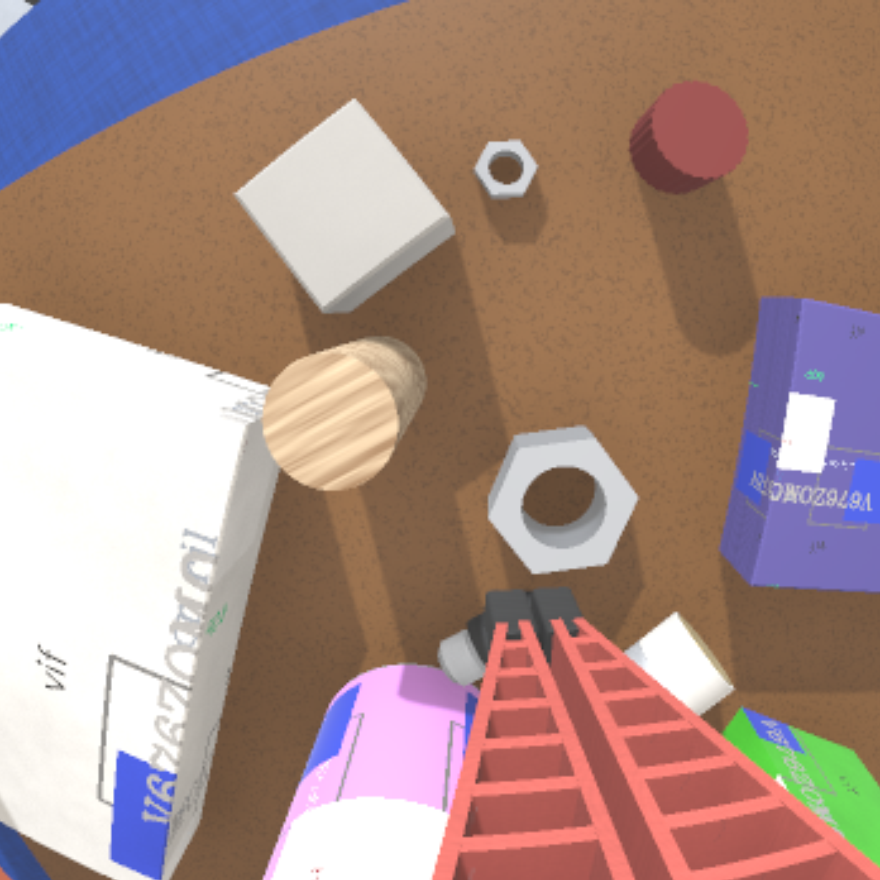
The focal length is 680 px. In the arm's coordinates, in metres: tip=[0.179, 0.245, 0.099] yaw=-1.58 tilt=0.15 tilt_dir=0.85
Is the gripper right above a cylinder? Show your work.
Cylinder: pixel (342, 410)
Spot straight below the gripper: (513, 510)
Error right in the picture ≈ -0.037 m
Error up in the picture ≈ 0.038 m
Picture right, in the arm's axes = (cos(yaw), sin(yaw)) = (cos(-1.58), sin(-1.58)) = (-0.009, -1.000)
Picture up, in the arm's axes = (-sin(yaw), cos(yaw)) = (1.000, -0.009)
Move = error right × picture right + error up × picture up = -0.037 × (-0.009, -1.000) + 0.038 × (1.000, -0.009) = (0.038, 0.037) m
Goal = tip + move = (0.179, 0.245) + (0.038, 0.037) = (0.217, 0.282) m
Distance to move = √(0.038² + 0.037²) = 0.053 m
Lined up (within 0.02 m)? 0.053 ≥ 0.02, so no
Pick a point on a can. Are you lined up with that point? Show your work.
Can: pixel (372, 795)
Spot straight below the gripper: (513, 510)
Error right in the picture ≈ -0.036 m
Error up in the picture ≈ -0.060 m
Picture right, in the arm's axes = (cos(yaw), sin(yaw)) = (cos(-1.58), sin(-1.58)) = (-0.009, -1.000)
Picture up, in the arm's axes = (-sin(yaw), cos(yaw)) = (1.000, -0.009)
Move = error right × picture right + error up × picture up = -0.036 × (-0.009, -1.000) + (-0.060) × (1.000, -0.009) = (-0.060, 0.037) m
Goal = tip + move = (0.179, 0.245) + (-0.060, 0.037) = (0.119, 0.282) m
Distance to move = √((-0.060)² + 0.037²) = 0.070 m
Lined up (within 0.02 m)? 0.070 ≥ 0.02, so no
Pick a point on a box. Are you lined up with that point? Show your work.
Box: pixel (876, 453)
Spot straight below the gripper: (513, 510)
Error right in the picture ≈ 0.109 m
Error up in the picture ≈ 0.019 m
Picture right, in the arm's axes = (cos(yaw), sin(yaw)) = (cos(-1.58), sin(-1.58)) = (-0.009, -1.000)
Picture up, in the arm's axes = (-sin(yaw), cos(yaw)) = (1.000, -0.009)
Move = error right × picture right + error up × picture up = 0.109 × (-0.009, -1.000) + 0.019 × (1.000, -0.009) = (0.018, -0.109) m
Goal = tip + move = (0.179, 0.245) + (0.018, -0.109) = (0.197, 0.136) m
Distance to move = √(0.018² + (-0.109)²) = 0.110 m
Lined up (within 0.02 m)? 0.110 ≥ 0.02, so no
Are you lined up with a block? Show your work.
Block: pixel (345, 211)
Spot straight below the gripper: (513, 510)
Error right in the picture ≈ -0.042 m
Error up in the picture ≈ 0.084 m
Picture right, in the arm's axes = (cos(yaw), sin(yaw)) = (cos(-1.58), sin(-1.58)) = (-0.009, -1.000)
Picture up, in the arm's axes = (-sin(yaw), cos(yaw)) = (1.000, -0.009)
Move = error right × picture right + error up × picture up = -0.042 × (-0.009, -1.000) + 0.084 × (1.000, -0.009) = (0.084, 0.041) m
Goal = tip + move = (0.179, 0.245) + (0.084, 0.041) = (0.263, 0.286) m
Distance to move = √(0.084² + 0.041²) = 0.093 m
Lined up (within 0.02 m)? 0.093 ≥ 0.02, so no
